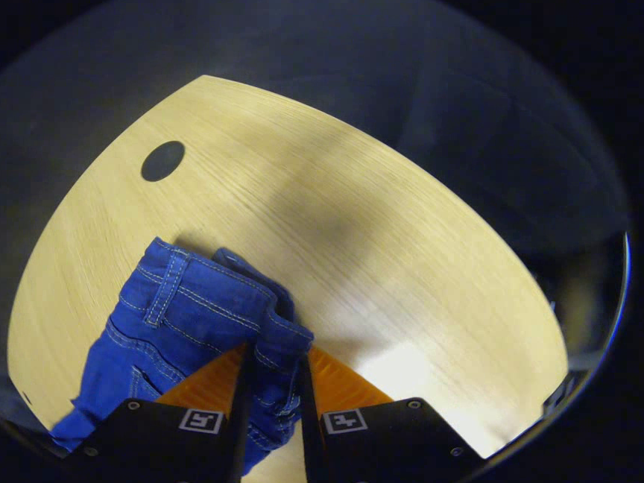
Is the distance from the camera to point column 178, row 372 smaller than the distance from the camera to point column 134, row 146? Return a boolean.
True

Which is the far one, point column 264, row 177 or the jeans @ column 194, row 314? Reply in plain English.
Point column 264, row 177 is the farther one.

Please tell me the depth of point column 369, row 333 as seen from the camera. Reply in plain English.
It's roughly 13.7cm from the lens.

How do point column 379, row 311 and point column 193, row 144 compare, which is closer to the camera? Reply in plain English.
Point column 379, row 311 is nearer the lens.

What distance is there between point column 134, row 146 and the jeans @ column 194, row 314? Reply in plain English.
It's about 25.1cm.

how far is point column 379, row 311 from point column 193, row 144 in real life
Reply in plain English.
roughly 23.0cm

